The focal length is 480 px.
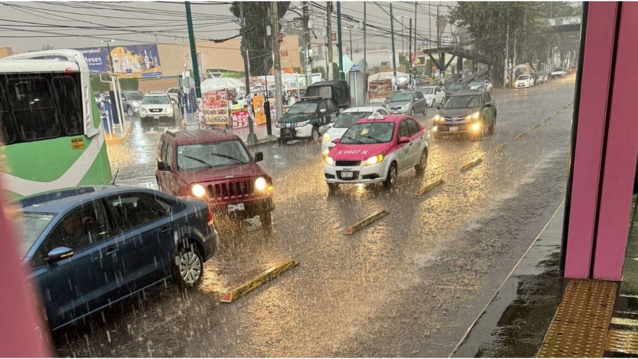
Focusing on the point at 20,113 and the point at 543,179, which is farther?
the point at 543,179

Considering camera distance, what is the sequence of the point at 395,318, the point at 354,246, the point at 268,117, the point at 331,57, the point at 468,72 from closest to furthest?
the point at 395,318, the point at 354,246, the point at 268,117, the point at 331,57, the point at 468,72

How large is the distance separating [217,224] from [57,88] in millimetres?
4236

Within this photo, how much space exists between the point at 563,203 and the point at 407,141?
396 cm

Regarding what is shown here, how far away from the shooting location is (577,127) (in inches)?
216

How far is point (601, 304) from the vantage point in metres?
5.15

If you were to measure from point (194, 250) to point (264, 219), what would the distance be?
9.30ft

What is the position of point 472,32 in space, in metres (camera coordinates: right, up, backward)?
(18.64, 17.83, -58.38)

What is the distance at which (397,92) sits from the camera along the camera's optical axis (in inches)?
1228

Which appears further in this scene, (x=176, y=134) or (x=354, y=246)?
(x=176, y=134)

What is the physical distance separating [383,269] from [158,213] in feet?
10.5

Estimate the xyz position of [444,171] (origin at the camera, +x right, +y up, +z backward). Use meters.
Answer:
(3.55, 0.23, -13.52)

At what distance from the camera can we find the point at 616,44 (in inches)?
202

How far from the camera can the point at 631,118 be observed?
520 cm

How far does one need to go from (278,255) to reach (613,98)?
5.02 metres

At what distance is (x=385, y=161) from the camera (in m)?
11.4

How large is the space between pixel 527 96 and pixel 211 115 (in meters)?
28.1

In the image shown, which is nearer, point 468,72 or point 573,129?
point 573,129

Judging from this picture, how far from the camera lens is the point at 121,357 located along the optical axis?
487 cm

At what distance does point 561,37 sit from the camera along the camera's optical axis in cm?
5662

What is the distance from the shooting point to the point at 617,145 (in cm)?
536

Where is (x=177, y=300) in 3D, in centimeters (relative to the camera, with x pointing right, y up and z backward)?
(-181, -154, -614)

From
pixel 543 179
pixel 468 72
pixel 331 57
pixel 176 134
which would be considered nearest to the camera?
pixel 176 134
